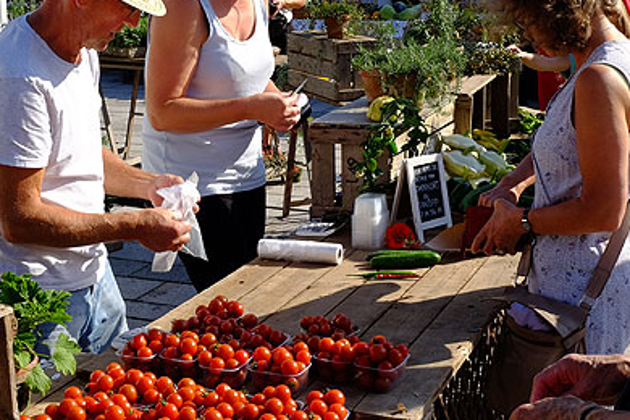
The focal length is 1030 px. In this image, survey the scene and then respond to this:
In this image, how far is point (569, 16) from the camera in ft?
9.19

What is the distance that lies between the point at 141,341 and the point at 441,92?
274 centimetres

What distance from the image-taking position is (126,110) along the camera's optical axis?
1219cm

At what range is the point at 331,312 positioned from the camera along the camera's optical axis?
3322 mm

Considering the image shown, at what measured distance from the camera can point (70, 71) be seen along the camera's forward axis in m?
2.88

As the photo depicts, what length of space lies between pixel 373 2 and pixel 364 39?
4.71m

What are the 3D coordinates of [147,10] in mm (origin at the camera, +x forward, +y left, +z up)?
(2998, 486, 580)

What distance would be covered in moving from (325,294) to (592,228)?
1022mm

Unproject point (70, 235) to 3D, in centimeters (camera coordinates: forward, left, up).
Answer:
(281, 67, -7)

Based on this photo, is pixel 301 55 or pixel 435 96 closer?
pixel 435 96

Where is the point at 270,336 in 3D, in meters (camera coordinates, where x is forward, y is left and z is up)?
(2.84, 0.12, -0.35)

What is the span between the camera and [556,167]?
2.94m

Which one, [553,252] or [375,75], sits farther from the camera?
[375,75]

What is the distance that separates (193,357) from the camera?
269 centimetres

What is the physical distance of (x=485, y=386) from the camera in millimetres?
3558

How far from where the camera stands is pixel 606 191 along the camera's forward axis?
9.02ft

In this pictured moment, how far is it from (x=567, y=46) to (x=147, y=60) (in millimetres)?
1503

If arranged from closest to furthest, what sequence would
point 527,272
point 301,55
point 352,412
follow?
1. point 352,412
2. point 527,272
3. point 301,55

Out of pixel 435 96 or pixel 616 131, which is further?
pixel 435 96

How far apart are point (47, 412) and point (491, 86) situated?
508cm

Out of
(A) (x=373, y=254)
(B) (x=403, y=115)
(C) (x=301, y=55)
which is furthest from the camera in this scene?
(C) (x=301, y=55)

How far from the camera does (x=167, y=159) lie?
3.76 m

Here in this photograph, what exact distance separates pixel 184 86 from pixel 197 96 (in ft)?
0.31
